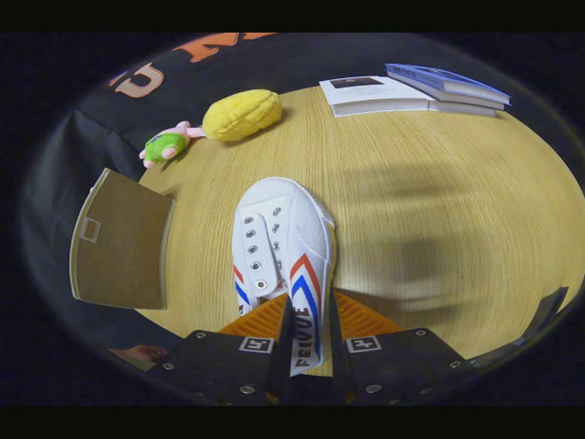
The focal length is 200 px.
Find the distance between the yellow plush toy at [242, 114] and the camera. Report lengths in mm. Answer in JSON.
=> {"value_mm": 276}
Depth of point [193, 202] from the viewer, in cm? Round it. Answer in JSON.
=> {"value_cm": 31}
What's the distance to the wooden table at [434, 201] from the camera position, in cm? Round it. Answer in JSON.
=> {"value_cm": 15}
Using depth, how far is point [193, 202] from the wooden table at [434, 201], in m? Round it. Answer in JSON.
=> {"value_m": 0.34}
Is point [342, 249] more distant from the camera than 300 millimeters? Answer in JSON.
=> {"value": false}
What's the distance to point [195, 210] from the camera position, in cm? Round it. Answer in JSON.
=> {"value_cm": 30}
